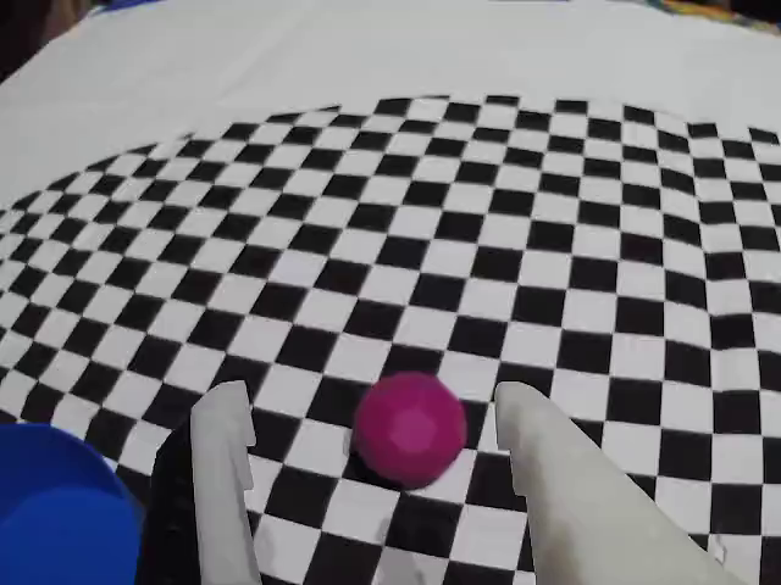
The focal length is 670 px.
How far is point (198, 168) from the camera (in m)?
0.336
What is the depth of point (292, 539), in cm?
18.9
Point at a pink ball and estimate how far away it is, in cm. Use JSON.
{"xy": [410, 429], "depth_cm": 18.4}
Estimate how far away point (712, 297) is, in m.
0.258
